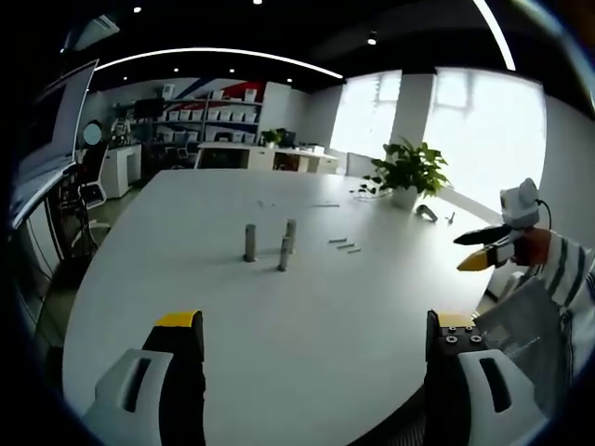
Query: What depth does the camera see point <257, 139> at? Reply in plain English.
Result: I'd estimate 4.76 meters.
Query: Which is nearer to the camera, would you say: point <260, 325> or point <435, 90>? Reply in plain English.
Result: Going with point <260, 325>.
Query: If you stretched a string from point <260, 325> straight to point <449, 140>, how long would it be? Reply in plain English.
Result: Around 2.84 meters.
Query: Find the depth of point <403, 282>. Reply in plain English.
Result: Somewhere near 0.35 meters.
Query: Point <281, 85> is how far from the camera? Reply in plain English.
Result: Point <281, 85> sits about 4.42 meters away.
